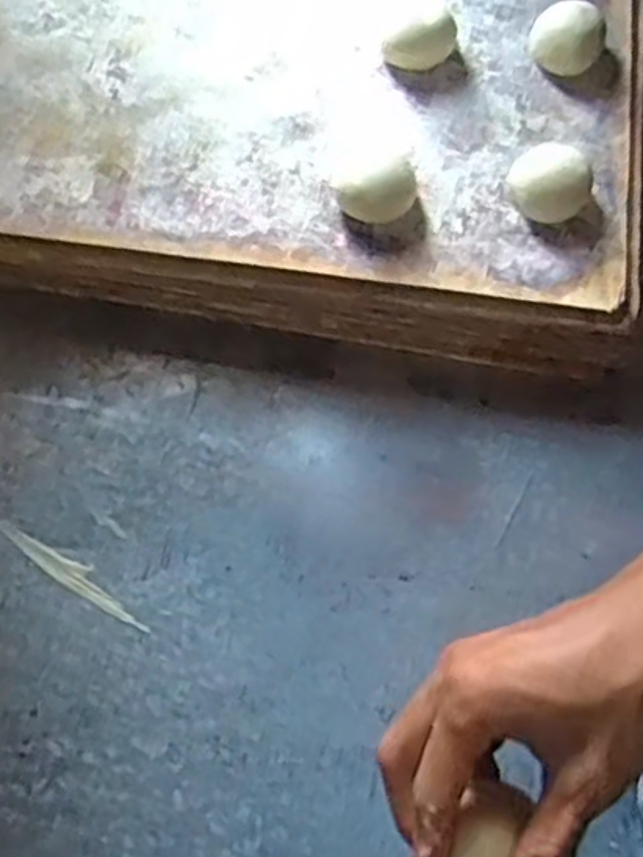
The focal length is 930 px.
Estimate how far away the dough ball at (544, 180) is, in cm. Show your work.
Opposite edges: (505, 185), (594, 185)
Actual size ≈ 4.8 cm
Size in pixels = 594 − 505 = 89 px
Depth = focal length × actual size / size in pixels = 930 × 4.8 / 89 = 50.2 cm
